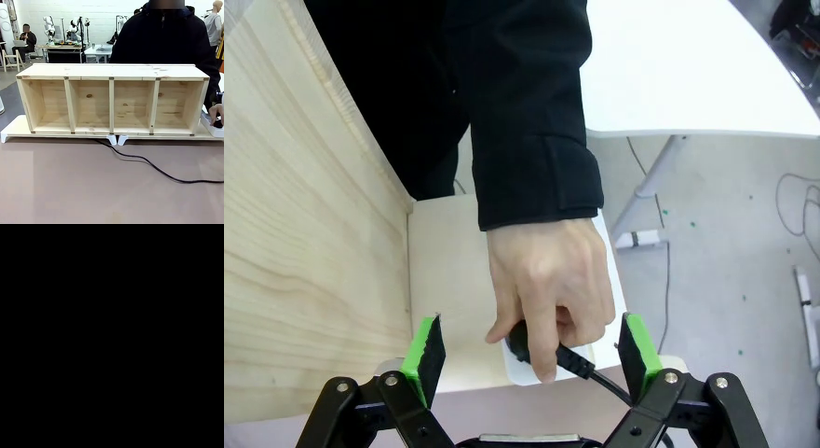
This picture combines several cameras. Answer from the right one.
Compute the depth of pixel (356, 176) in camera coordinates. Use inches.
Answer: 8.6
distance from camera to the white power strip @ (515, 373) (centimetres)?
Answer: 28.9
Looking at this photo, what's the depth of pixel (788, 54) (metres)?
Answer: 1.757
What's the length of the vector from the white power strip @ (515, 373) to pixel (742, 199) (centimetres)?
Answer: 162.8
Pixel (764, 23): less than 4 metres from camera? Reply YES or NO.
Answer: YES
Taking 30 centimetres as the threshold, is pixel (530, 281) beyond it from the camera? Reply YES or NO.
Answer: NO
